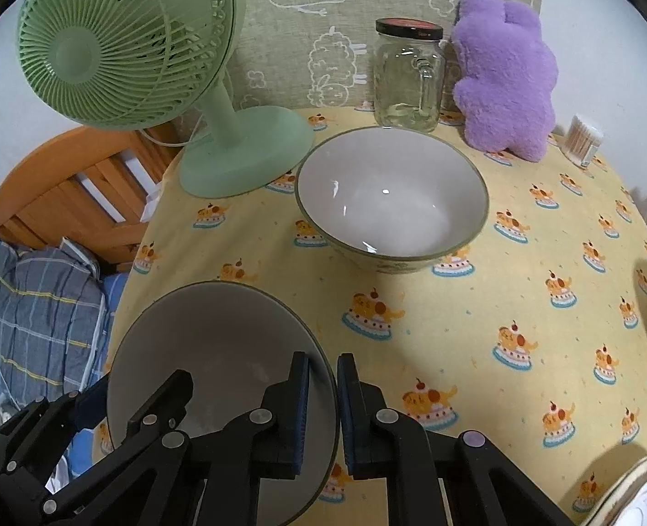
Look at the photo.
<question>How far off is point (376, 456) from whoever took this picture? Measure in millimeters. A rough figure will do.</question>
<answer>62 mm</answer>
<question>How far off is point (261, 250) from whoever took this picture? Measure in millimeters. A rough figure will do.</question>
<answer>236 mm</answer>
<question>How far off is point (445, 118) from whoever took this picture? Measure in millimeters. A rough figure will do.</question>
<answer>327 mm</answer>
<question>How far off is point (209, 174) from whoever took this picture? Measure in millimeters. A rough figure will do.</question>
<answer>284 mm</answer>
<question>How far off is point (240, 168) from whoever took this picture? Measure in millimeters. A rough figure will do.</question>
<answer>280 mm</answer>
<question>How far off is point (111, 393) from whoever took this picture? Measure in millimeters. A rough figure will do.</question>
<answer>109 mm</answer>
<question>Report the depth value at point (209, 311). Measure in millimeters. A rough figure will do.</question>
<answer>139 mm</answer>
